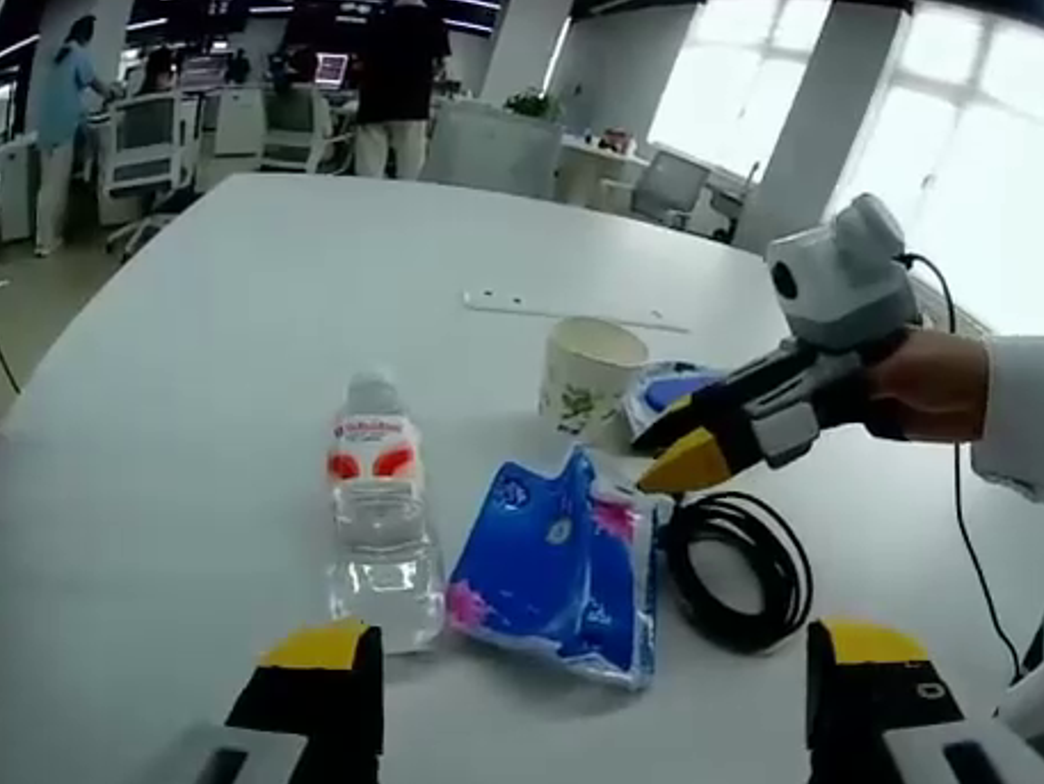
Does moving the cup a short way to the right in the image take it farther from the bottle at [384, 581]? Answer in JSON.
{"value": "yes"}
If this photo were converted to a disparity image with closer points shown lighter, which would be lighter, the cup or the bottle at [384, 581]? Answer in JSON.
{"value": "the bottle"}
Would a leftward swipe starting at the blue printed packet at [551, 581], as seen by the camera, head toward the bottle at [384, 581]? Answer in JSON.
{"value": "yes"}
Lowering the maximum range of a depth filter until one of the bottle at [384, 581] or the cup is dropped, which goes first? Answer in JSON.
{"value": "the cup"}
